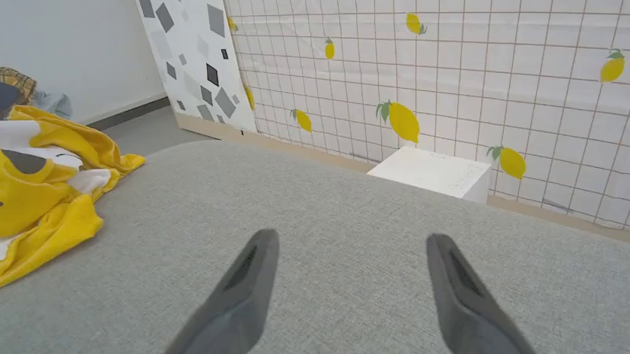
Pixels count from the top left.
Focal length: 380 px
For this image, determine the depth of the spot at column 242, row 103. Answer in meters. 1.287 m
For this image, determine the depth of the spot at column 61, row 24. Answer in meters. 1.660 m
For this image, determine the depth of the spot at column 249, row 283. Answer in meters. 0.085 m
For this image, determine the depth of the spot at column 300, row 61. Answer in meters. 1.026 m
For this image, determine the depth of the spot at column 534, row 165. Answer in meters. 0.722 m
